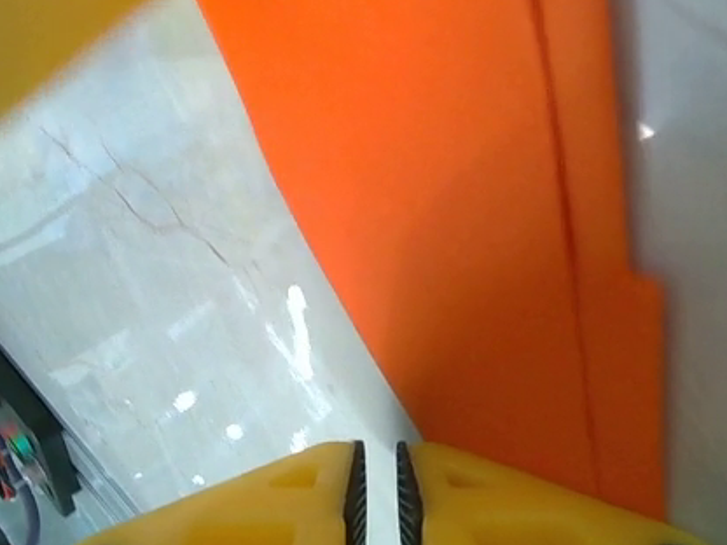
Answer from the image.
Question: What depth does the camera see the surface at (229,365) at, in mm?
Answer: 129 mm

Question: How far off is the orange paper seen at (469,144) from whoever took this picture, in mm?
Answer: 62 mm

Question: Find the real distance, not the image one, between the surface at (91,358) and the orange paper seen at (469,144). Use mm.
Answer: 166 mm

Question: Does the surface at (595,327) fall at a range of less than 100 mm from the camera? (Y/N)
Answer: Y

